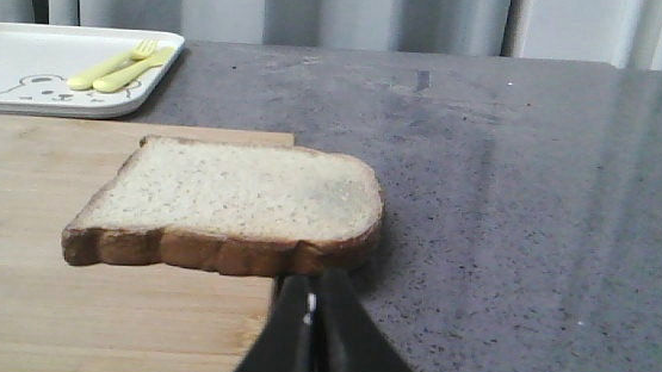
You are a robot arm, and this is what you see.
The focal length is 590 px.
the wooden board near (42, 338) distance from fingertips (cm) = 14.2
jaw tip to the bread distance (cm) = 16.4
